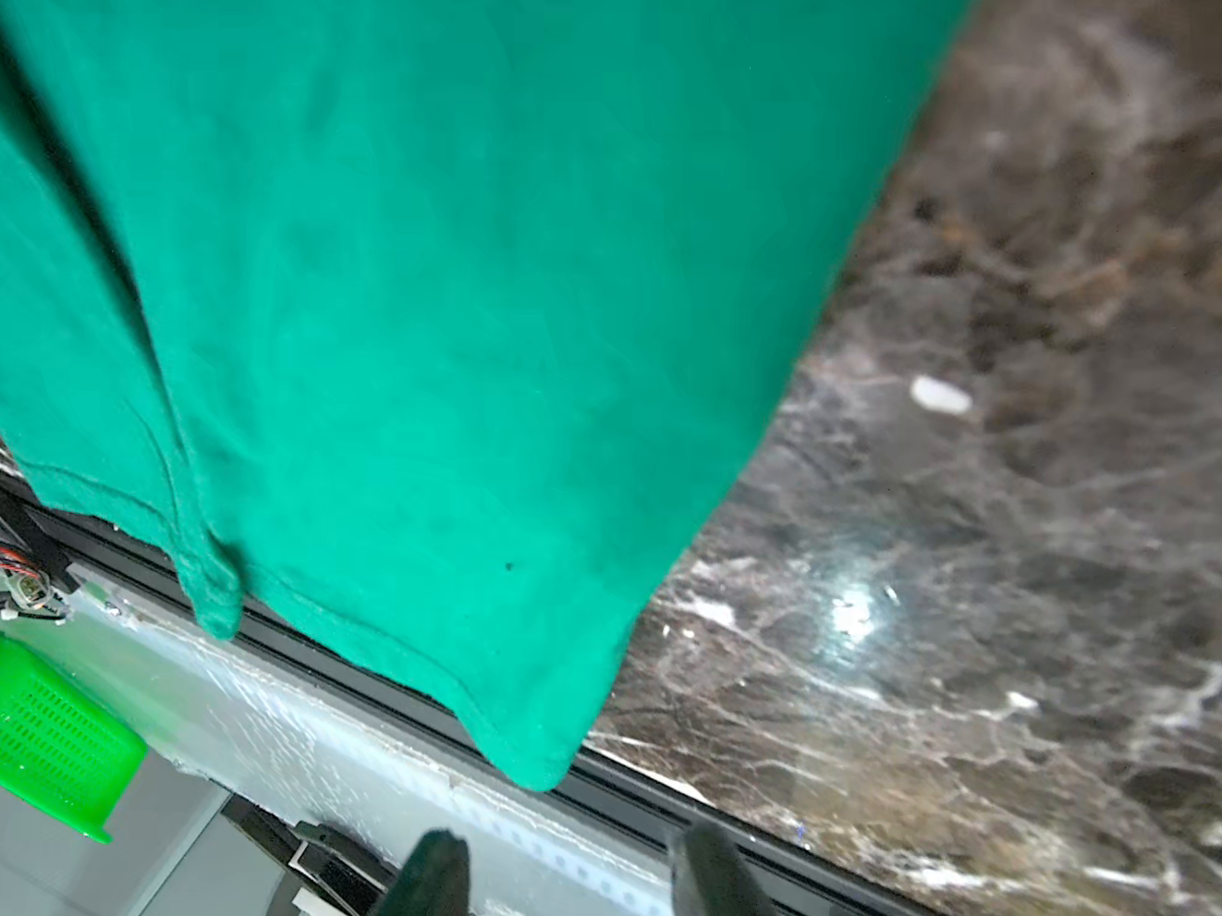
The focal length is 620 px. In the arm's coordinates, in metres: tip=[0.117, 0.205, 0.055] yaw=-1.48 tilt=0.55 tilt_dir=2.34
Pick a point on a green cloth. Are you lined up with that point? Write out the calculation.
Green cloth: at (366, 251)
Going straight down, the gripper lands at: (679, 602)
Gap right in the image ≈ -0.051 m
Gap up in the image ≈ 0.064 m
Image right, in the arm's axes = (cos(yaw), sin(yaw)) = (cos(-1.48), sin(-1.48)) = (0.091, -0.996)
Image up, in the arm's axes = (-sin(yaw), cos(yaw)) = (0.996, 0.091)
Move = gap right × image right + gap up × image up = -0.051 × (0.091, -0.996) + 0.064 × (0.996, 0.091) = (0.059, 0.057) m
Goal = tip + move = (0.117, 0.205) + (0.059, 0.057) = (0.176, 0.262) m
Length of the move = √(0.059² + 0.057²) = 0.082 m
Lined up (within 0.02 m)? 0.082 ≥ 0.02, so no
